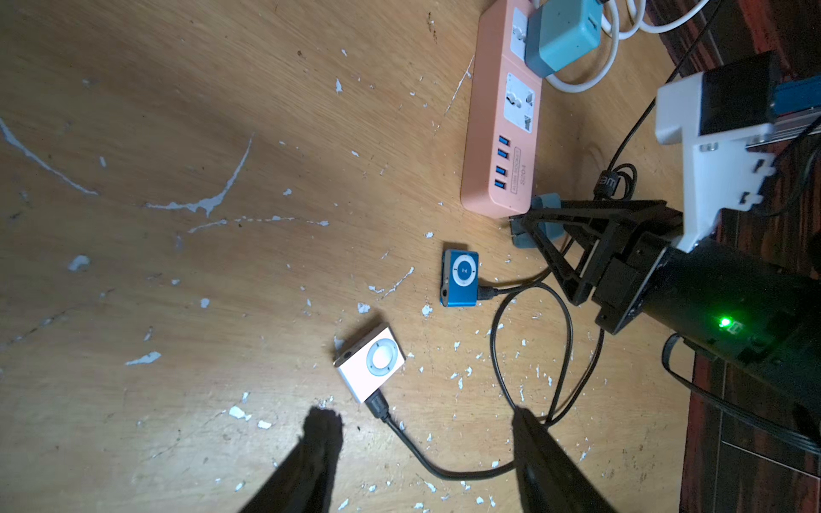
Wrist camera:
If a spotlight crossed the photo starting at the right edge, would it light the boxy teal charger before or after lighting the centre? Before.
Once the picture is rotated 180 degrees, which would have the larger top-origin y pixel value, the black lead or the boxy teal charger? The boxy teal charger.
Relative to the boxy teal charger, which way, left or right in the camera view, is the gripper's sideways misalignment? Left.
